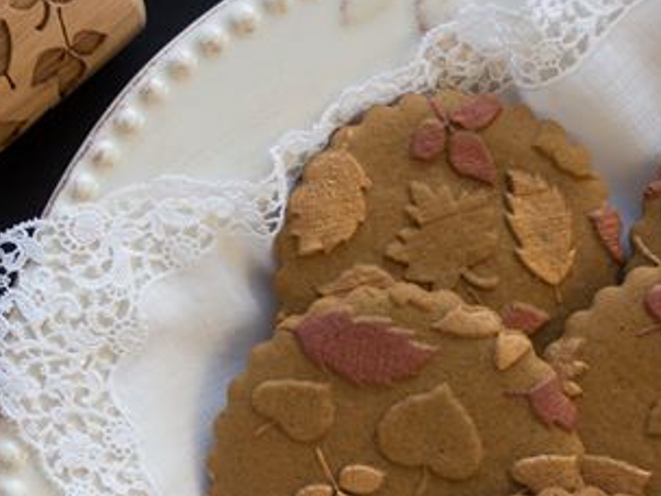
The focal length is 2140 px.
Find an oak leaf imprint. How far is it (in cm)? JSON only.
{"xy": [362, 346], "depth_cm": 39.6}
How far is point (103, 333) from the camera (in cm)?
39.9
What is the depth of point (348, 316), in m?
0.397
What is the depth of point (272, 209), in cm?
40.4
